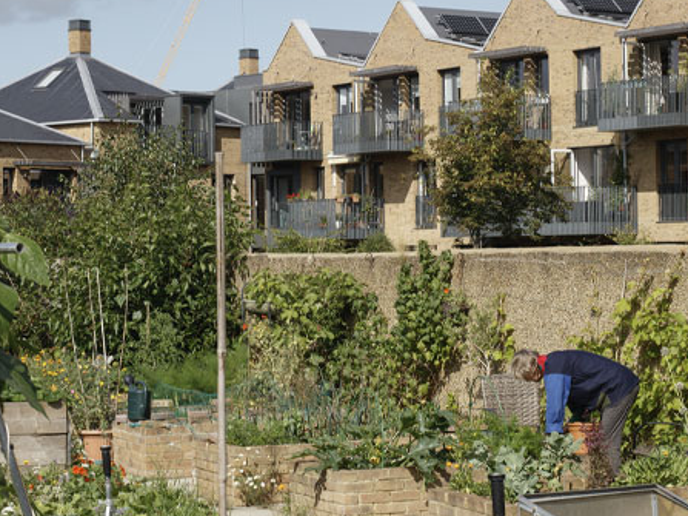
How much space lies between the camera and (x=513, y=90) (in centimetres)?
3420

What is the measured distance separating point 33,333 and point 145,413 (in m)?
5.47

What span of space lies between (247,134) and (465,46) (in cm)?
1163

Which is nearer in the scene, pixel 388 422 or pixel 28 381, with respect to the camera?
pixel 28 381

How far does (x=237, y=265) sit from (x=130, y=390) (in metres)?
4.73

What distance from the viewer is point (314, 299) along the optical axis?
15.7 meters

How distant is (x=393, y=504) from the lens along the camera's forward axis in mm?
10190

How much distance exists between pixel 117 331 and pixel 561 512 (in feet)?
32.2

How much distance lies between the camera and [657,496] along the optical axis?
8761mm

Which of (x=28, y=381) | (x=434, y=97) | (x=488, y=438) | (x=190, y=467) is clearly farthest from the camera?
(x=434, y=97)

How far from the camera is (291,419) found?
12.1 meters

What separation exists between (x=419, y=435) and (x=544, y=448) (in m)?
1.13

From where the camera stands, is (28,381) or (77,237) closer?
(28,381)

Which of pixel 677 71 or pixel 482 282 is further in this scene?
pixel 677 71

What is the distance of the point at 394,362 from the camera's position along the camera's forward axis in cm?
1489

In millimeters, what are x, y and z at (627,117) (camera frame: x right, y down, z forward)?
(7931, -3923, 36405)

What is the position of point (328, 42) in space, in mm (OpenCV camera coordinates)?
(-605, -8542, 51972)

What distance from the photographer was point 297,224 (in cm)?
4602

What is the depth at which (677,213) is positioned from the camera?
36007mm

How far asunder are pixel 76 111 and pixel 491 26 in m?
15.8

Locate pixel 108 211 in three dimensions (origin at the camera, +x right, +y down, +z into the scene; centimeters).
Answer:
(-333, -65, 1856)

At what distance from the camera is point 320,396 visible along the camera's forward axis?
13037mm

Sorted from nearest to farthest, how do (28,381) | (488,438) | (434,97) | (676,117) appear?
1. (28,381)
2. (488,438)
3. (676,117)
4. (434,97)
